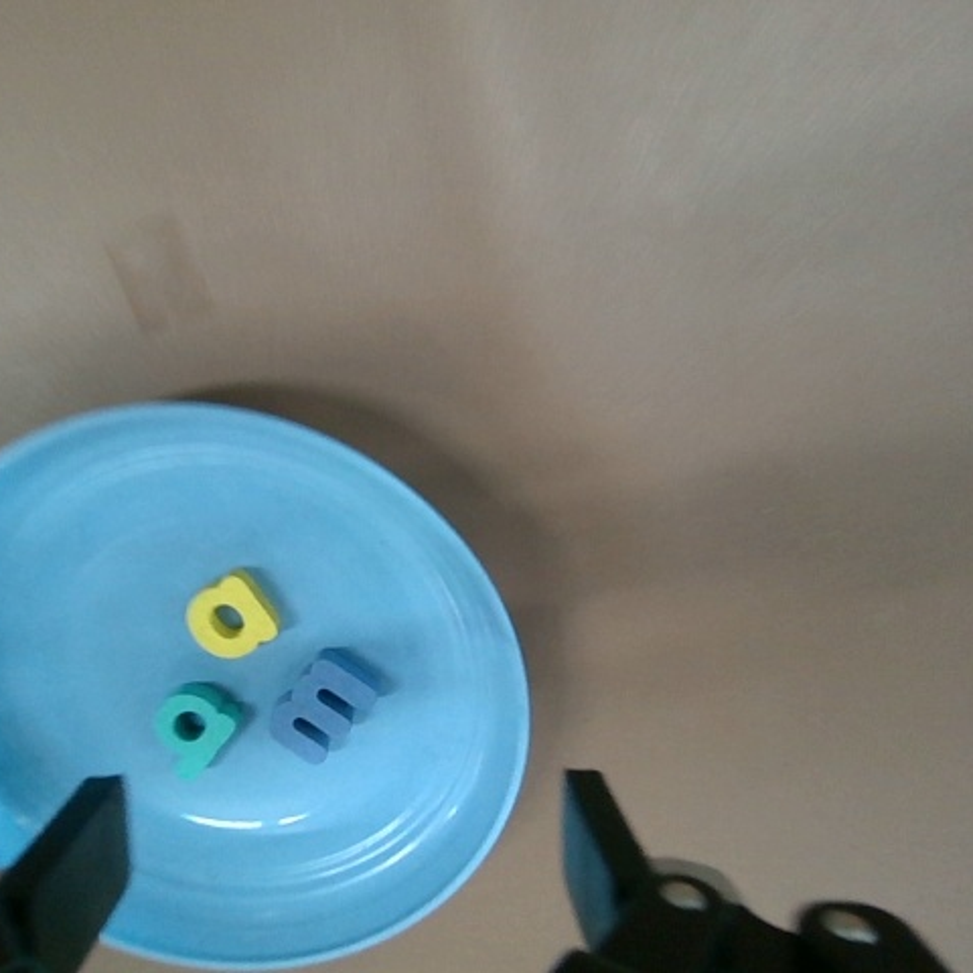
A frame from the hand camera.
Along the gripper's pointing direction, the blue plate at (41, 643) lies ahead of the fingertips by 90 mm.
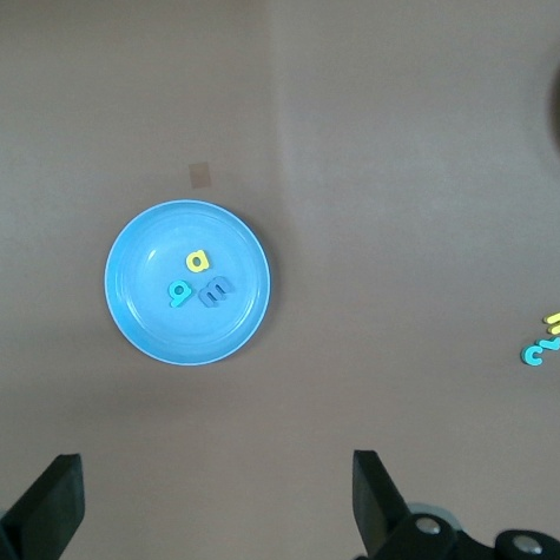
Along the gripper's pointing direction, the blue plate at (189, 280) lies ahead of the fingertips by 403 mm.
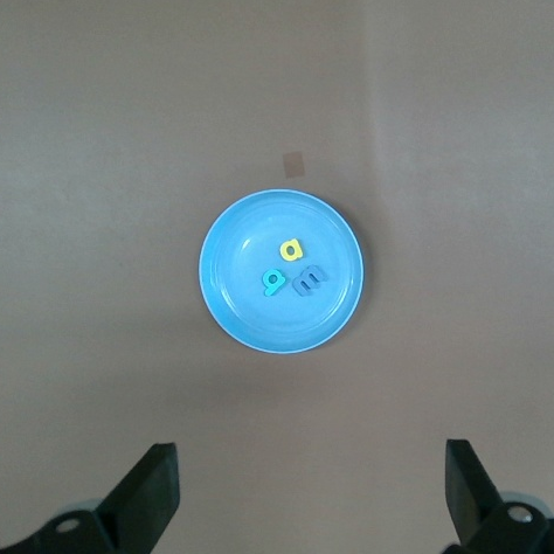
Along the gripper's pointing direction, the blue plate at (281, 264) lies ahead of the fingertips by 402 mm.
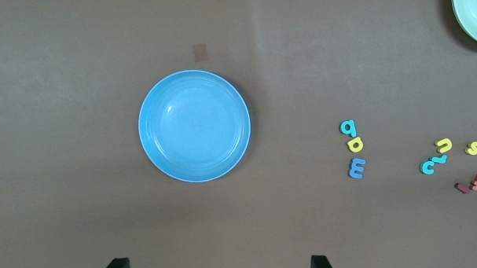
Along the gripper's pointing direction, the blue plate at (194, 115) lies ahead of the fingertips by 395 mm.
